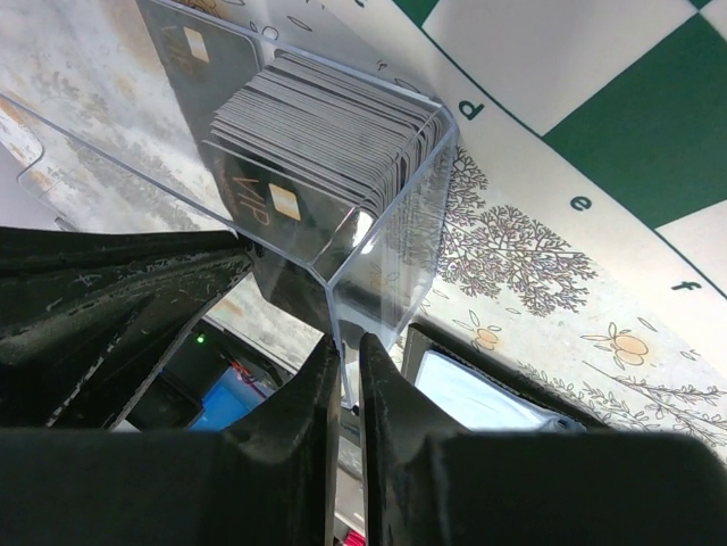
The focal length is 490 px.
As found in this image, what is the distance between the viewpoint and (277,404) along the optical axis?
9.0 cm

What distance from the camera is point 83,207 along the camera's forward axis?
50.0 centimetres

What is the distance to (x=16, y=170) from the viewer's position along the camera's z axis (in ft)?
2.009

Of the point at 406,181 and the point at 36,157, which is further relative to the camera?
the point at 36,157

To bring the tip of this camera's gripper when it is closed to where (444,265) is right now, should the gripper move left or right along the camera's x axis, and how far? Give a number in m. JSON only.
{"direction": "right", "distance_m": 0.035}

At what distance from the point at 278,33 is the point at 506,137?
0.076m

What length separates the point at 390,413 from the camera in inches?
3.35

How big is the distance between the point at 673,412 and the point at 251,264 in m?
0.157

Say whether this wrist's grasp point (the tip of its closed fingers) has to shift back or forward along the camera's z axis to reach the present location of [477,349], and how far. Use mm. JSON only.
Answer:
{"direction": "forward", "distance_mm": 78}

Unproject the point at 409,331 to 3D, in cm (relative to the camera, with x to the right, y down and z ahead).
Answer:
(2.2, 2.9, 24.2)

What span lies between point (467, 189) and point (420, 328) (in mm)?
100

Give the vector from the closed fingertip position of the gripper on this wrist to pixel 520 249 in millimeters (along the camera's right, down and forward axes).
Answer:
(54, -27, 9)

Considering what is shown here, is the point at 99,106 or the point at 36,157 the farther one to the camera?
the point at 36,157

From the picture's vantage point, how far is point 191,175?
0.268 metres

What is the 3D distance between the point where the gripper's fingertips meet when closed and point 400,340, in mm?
126

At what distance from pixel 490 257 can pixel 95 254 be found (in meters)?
0.123

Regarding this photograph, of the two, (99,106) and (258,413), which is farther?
(99,106)

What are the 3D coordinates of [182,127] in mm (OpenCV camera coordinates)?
(-85, -68, 230)

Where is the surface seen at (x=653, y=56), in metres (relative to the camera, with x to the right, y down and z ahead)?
(0.054, -0.040, 0.092)

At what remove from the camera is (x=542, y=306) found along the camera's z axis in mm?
173

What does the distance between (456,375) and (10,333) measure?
18.5 centimetres

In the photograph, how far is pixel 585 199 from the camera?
126 millimetres

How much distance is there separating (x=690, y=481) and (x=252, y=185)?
0.122 meters

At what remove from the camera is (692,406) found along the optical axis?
167mm

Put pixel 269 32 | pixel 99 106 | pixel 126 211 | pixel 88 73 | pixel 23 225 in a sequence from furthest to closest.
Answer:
pixel 23 225 → pixel 126 211 → pixel 99 106 → pixel 88 73 → pixel 269 32

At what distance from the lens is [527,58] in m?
0.106

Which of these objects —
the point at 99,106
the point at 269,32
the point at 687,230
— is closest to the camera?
the point at 687,230
